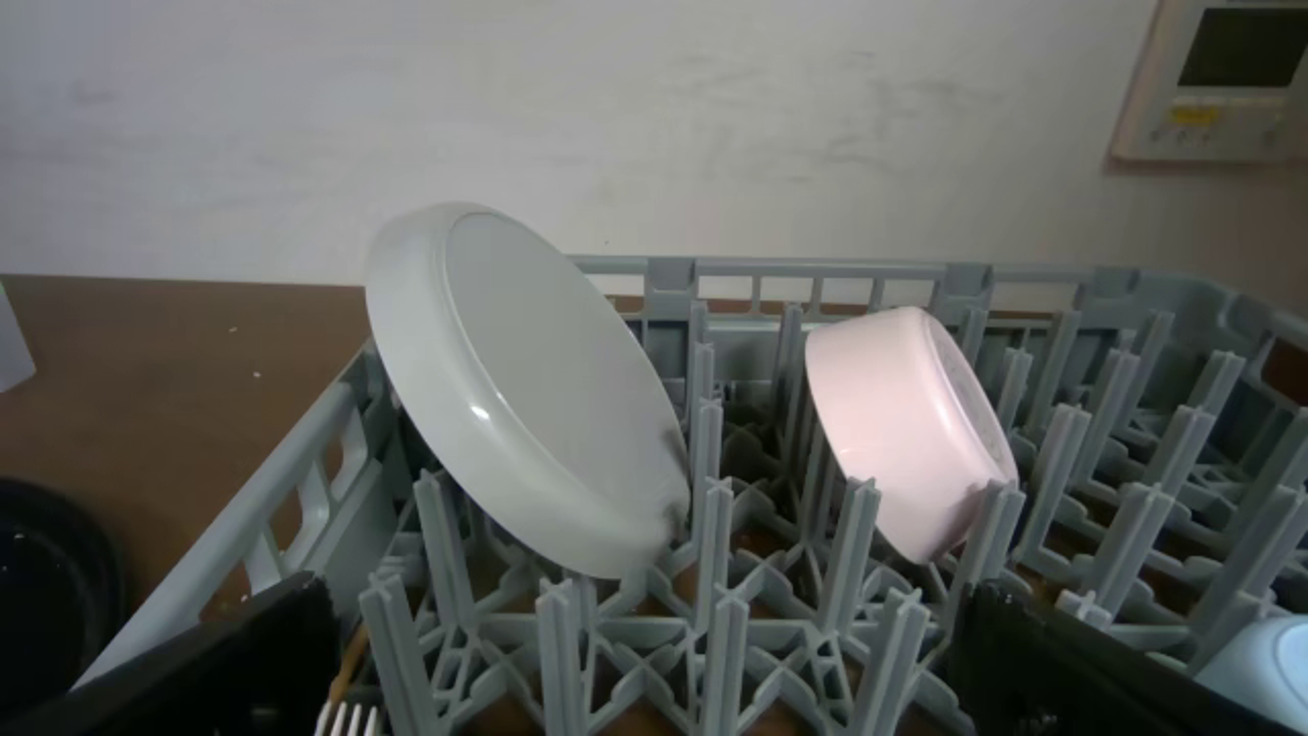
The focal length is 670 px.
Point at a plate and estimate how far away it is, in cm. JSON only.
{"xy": [536, 395], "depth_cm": 23.7}
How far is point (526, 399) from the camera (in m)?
0.228
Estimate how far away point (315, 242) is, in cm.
62.9
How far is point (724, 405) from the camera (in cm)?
43.7
